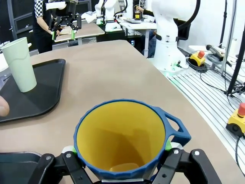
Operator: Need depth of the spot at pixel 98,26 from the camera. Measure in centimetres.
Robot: 206.1cm
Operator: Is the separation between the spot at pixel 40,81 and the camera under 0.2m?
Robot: nope
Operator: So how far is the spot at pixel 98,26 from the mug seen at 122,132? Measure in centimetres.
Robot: 226.7cm
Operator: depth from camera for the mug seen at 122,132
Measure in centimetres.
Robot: 14.9cm
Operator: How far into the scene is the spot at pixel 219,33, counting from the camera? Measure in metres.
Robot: 1.985m
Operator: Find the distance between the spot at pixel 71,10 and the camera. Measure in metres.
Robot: 0.471m
